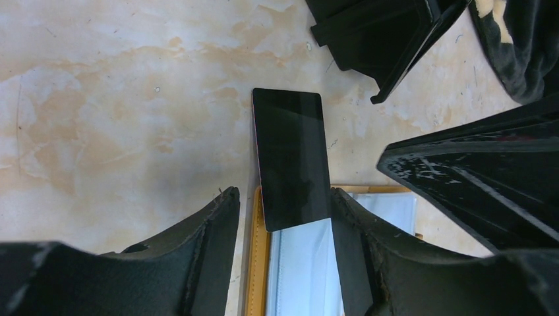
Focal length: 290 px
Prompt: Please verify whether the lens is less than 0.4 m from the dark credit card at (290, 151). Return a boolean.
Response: True

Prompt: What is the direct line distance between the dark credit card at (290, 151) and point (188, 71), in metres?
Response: 0.076 m.

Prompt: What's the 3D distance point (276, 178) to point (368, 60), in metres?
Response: 0.094 m.

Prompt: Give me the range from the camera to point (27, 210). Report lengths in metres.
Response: 0.115 m.

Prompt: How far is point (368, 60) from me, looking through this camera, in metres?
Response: 0.178 m.

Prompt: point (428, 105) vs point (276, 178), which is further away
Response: Point (428, 105).

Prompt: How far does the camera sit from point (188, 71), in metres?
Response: 0.147 m.

